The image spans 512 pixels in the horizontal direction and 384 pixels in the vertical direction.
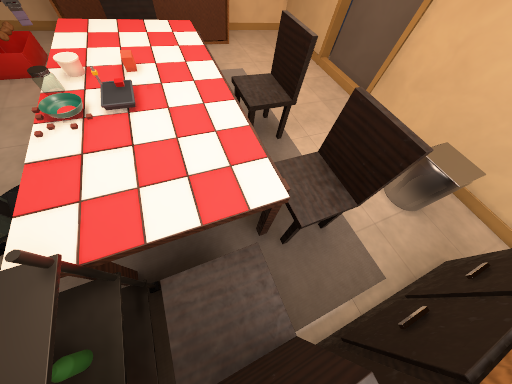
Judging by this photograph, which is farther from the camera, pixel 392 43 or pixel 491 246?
pixel 392 43

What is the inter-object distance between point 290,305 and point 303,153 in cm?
148.2

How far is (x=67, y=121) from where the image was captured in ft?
2.909

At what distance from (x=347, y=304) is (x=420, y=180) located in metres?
1.204

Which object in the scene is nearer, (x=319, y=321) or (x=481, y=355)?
(x=481, y=355)

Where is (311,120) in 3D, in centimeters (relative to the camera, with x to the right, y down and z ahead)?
(72.5, -93.4, 238.9)

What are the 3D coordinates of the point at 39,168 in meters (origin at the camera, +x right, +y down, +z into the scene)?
(-0.881, -0.096, 0.744)

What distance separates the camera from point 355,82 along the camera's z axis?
289.0cm

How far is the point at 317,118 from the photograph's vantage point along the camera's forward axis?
2428 millimetres

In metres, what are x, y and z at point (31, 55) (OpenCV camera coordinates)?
(-2.542, -1.546, 2.070)

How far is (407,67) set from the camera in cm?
210.5

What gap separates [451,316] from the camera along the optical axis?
77.3 centimetres

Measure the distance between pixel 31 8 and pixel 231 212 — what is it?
4.301m

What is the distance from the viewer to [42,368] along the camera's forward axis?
1.281 ft

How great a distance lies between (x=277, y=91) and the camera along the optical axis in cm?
173.1

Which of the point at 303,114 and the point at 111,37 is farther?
the point at 303,114

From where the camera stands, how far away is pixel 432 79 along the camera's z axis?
193.8cm

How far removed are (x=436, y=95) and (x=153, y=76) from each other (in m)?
2.703

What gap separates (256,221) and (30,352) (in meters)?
1.250

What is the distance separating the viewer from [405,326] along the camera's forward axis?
822mm

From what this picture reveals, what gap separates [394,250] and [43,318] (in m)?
2.062

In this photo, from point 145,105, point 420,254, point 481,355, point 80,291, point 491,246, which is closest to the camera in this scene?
point 481,355

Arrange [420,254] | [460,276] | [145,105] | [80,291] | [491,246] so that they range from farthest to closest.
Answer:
[491,246] > [420,254] > [460,276] > [145,105] > [80,291]
